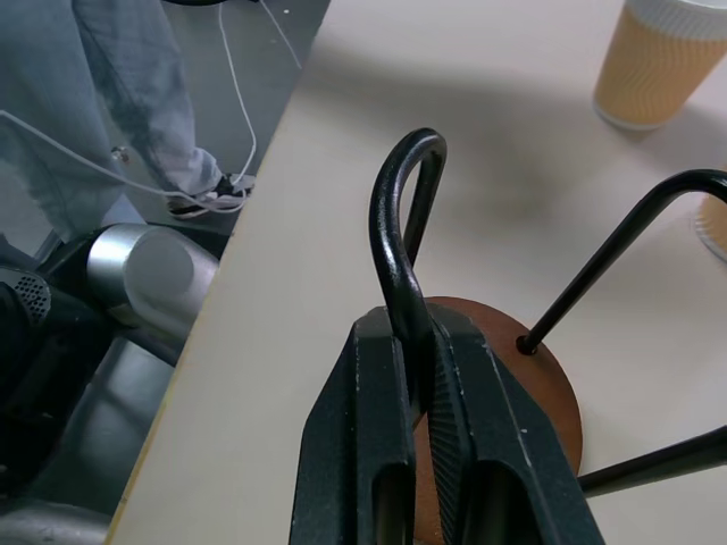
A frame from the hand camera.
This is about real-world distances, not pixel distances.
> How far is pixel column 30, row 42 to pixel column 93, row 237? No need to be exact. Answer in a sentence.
The estimated distance from pixel column 93, row 237 to pixel column 30, row 42 is 473 mm.
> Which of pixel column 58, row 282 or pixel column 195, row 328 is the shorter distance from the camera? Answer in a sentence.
Of the two, pixel column 58, row 282 and pixel column 195, row 328, the one nearest the camera is pixel column 195, row 328.
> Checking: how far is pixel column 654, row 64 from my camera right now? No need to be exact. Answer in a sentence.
The picture puts pixel column 654, row 64 at a depth of 260 mm.
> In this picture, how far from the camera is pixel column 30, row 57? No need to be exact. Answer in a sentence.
In camera coordinates, pixel column 30, row 57 has a depth of 676 mm.
